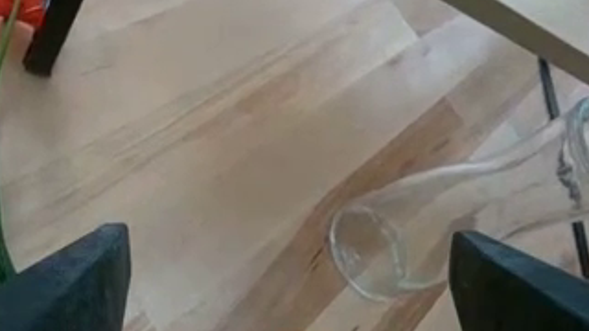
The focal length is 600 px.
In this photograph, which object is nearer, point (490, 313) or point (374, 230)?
point (490, 313)

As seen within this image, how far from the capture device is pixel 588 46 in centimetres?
24.8

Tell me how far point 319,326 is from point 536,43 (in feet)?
0.546

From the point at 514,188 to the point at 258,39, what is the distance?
0.166 metres

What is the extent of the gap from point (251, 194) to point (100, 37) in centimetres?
11.2

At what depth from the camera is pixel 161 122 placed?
0.297 metres

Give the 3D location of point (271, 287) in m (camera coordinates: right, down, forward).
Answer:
(-0.012, 0.061, 0.298)

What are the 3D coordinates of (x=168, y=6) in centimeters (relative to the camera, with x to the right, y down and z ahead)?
(-7.1, -8.9, 32.7)

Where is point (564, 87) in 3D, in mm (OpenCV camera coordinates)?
(237, -69, 545)

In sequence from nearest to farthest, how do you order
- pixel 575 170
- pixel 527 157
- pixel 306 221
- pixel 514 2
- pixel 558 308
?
1. pixel 558 308
2. pixel 514 2
3. pixel 575 170
4. pixel 527 157
5. pixel 306 221

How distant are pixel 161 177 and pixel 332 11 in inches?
7.31

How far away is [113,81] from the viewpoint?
29.0cm

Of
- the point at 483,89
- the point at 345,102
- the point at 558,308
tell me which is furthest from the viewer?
the point at 483,89

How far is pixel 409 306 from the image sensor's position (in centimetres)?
34.4

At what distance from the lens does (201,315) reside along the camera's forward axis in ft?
0.888

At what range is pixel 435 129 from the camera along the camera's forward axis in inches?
16.48

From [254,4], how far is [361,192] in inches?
5.19

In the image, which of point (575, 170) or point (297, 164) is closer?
point (575, 170)

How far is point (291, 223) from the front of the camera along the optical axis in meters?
0.319

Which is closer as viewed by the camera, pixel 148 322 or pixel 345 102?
pixel 148 322

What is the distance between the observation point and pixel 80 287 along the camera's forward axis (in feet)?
0.260

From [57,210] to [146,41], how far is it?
4.20 inches

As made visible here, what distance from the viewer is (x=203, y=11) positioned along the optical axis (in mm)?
341
